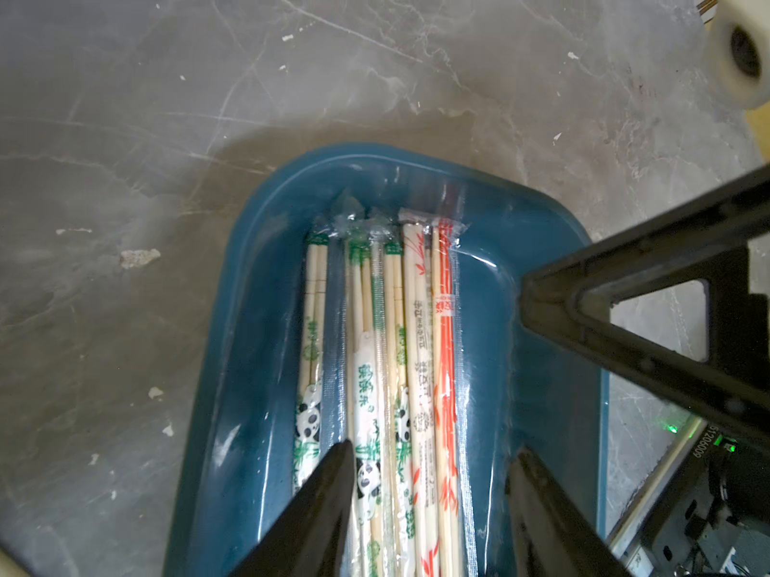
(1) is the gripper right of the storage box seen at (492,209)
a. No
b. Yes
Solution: a
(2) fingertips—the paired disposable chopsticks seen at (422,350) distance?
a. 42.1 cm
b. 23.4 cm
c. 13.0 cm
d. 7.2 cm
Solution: d
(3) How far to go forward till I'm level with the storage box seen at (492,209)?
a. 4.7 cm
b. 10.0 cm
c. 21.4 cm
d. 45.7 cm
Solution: b
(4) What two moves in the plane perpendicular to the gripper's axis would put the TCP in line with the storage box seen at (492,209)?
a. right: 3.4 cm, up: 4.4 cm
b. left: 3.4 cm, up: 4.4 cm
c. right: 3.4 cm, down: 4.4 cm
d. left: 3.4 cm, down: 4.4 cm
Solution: a
